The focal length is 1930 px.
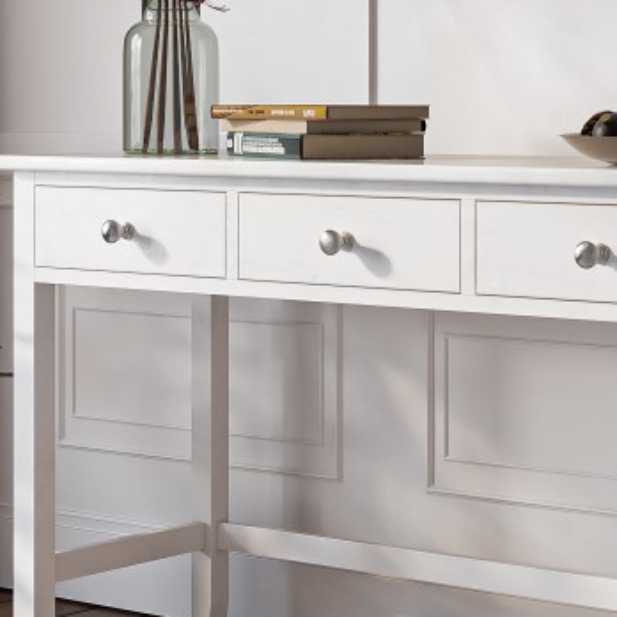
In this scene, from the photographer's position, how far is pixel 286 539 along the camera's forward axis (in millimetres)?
3331

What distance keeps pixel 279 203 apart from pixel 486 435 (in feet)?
2.27

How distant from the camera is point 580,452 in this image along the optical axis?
3.18m

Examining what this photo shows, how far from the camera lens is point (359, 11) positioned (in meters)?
3.43

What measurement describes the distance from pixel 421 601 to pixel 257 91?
981 millimetres

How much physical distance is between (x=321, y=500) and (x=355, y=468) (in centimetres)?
10

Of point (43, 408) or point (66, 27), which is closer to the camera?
point (43, 408)

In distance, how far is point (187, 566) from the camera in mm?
3696

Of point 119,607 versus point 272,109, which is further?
point 119,607

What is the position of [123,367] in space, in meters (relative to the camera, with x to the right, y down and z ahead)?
(-0.37, 0.12, 3.82)

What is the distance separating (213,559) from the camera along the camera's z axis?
350cm

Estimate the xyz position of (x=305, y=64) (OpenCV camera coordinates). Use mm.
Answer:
(-5, -445, 3508)

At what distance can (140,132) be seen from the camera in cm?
318

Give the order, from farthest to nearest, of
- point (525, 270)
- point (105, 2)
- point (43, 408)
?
point (105, 2) → point (43, 408) → point (525, 270)

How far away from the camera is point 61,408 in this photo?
3.94m

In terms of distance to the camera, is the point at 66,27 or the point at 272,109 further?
the point at 66,27

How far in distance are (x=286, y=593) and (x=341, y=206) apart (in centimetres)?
105

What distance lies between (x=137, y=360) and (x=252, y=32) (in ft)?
2.27

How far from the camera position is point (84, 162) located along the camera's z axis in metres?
3.06

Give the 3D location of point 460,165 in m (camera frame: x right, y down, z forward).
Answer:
(0.21, -0.20, 2.63)

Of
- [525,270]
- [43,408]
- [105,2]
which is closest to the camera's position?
[525,270]

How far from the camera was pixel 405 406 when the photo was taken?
3.40 metres

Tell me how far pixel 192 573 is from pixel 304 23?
1.03 m
